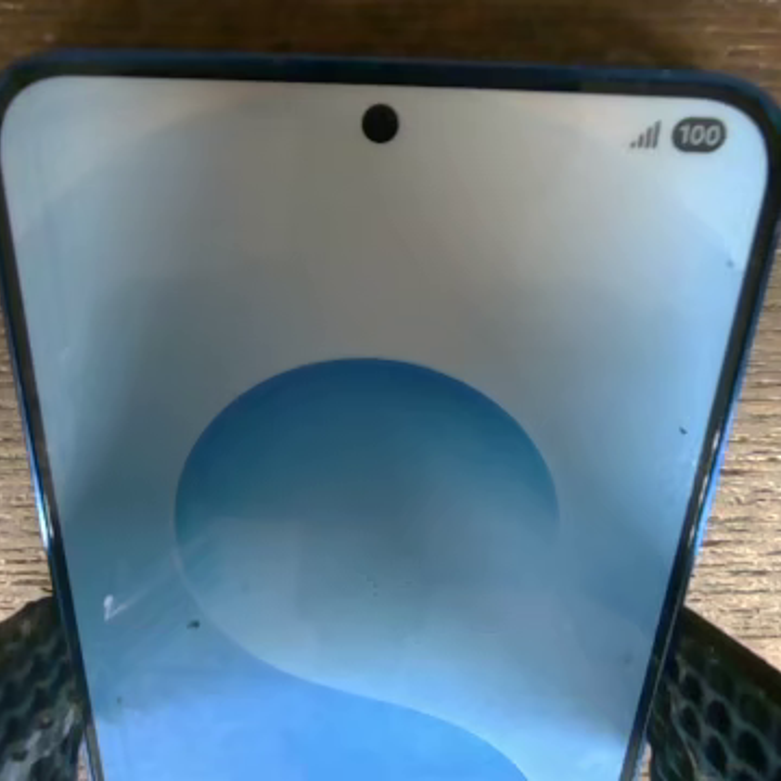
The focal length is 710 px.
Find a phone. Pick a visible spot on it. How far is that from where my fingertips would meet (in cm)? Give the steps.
Where the fingertips would meet: pixel (371, 641), depth ≈ 9.5 cm
Phone: pixel (385, 278), depth ≈ 6.5 cm
Forward = object depth - fingertip depth = 6.5 - 9.5 = -3.0 cm
Right of the fingertips ≈ 0.2 cm
Down from the fingertips ≈ -4.4 cm
Distance = √(forward² + right² + down²) = √((-3.0)² + 0.2² + (-4.4)²) = 5.3 cm
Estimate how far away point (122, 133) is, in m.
0.06
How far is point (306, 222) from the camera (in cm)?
6.3
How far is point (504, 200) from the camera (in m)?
0.06
